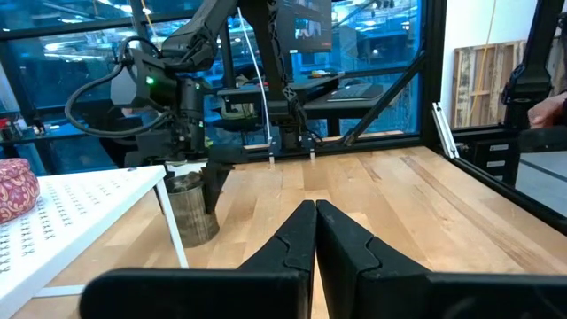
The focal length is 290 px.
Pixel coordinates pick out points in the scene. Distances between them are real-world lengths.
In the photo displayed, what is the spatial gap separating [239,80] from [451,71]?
2.757 meters

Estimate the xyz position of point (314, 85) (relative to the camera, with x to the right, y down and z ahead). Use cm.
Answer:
(12.7, -35.0, 130.2)

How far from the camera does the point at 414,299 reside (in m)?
0.038

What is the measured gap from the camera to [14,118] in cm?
213.7

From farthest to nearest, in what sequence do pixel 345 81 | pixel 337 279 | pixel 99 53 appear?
pixel 99 53
pixel 345 81
pixel 337 279

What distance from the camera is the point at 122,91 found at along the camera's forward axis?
381 mm

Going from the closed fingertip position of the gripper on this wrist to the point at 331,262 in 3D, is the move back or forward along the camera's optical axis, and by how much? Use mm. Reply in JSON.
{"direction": "back", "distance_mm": 31}

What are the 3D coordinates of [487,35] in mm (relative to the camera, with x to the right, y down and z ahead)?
(2187, -1385, 3078)

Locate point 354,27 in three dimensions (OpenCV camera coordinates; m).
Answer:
(0.754, -1.490, 3.135)

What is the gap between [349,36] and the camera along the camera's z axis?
10.339 feet

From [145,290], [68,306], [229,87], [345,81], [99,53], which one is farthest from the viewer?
[99,53]

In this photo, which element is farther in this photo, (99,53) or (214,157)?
(99,53)

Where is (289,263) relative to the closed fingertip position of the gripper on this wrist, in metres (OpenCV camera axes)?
(-0.009, 0.002, -0.050)

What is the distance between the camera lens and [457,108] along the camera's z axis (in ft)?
11.001

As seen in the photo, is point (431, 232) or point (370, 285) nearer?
point (370, 285)

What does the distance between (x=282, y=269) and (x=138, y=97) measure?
1.254ft

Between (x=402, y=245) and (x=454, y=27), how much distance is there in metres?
3.515

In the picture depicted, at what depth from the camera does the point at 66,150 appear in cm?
299.6

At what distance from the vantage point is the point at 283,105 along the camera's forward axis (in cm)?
68.4

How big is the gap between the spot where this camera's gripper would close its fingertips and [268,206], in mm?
436

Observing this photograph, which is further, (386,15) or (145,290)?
(386,15)

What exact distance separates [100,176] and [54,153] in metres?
3.539

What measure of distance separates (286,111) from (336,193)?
248mm

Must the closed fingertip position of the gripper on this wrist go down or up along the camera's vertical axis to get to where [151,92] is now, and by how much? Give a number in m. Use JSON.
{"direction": "up", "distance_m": 0.112}

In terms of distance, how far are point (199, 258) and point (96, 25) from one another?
361.4 cm

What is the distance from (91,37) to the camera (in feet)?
10.051

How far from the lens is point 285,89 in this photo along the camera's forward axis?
2.230 ft
